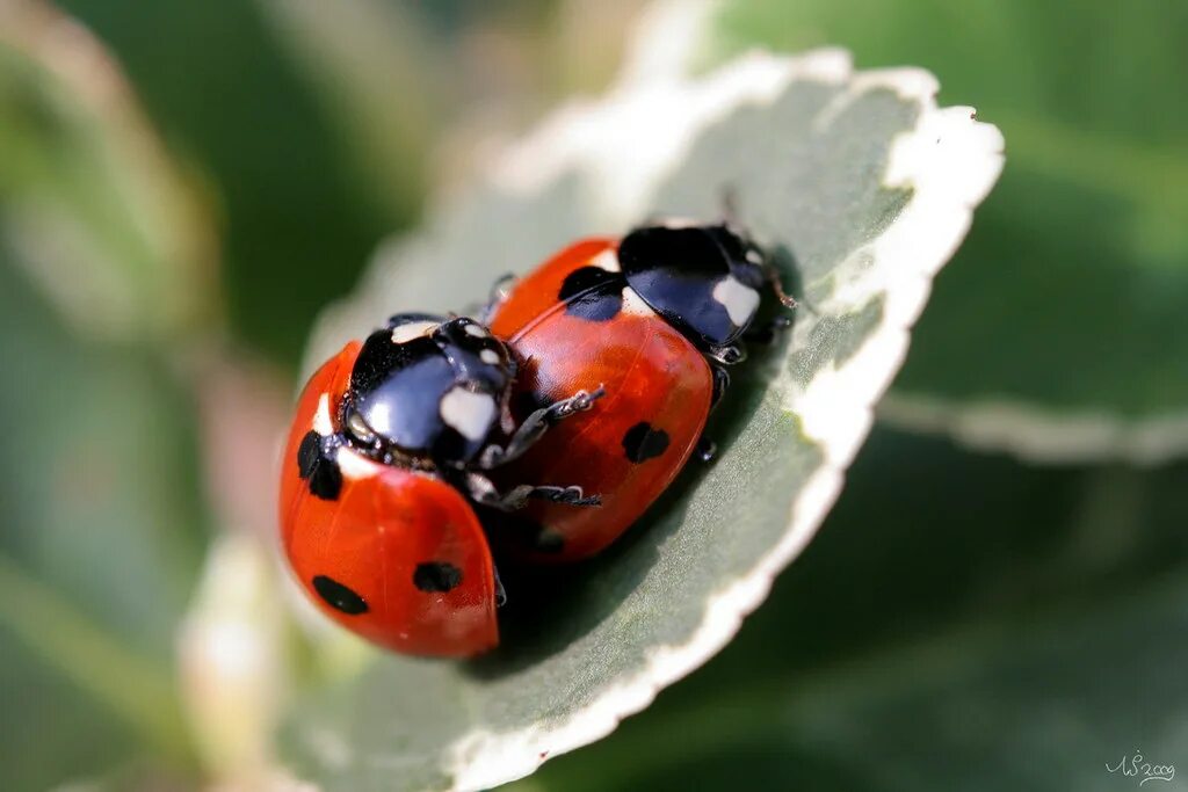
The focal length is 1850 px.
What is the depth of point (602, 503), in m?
0.032
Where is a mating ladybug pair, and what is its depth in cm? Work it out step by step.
Location: (508, 430)
Edge pixels: (302, 583), (761, 252)
Size in the image = √((761 − 302)² + (583 − 252)²) = 566 px
Real size ≈ 1.0 cm
Distance = focal length × real size / size in the image = 1850 × 1.0 / 566 = 3.3 cm
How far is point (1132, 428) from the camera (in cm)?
3.7
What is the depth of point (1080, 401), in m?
0.037
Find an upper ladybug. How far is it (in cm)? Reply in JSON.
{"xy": [639, 360], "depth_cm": 3.3}
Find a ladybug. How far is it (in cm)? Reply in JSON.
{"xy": [410, 482], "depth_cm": 3.2}
